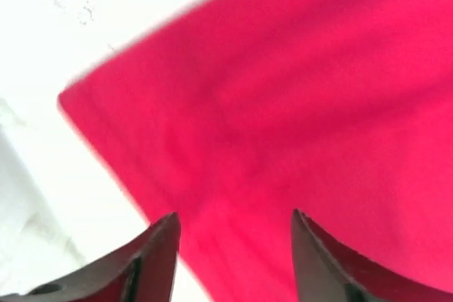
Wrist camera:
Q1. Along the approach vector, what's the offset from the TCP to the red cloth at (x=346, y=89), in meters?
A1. 0.088 meters

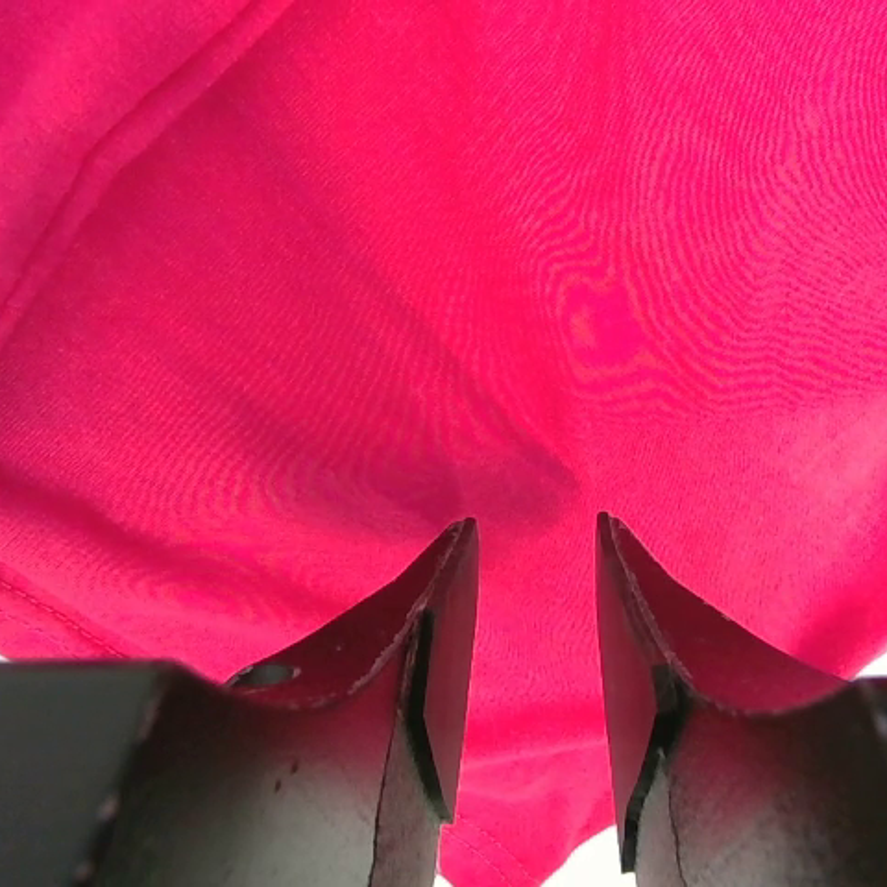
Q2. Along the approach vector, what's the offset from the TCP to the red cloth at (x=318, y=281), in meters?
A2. 0.021 meters

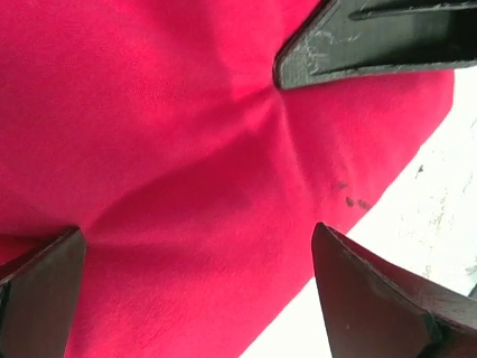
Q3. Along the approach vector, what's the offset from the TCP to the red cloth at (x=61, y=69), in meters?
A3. 0.020 meters

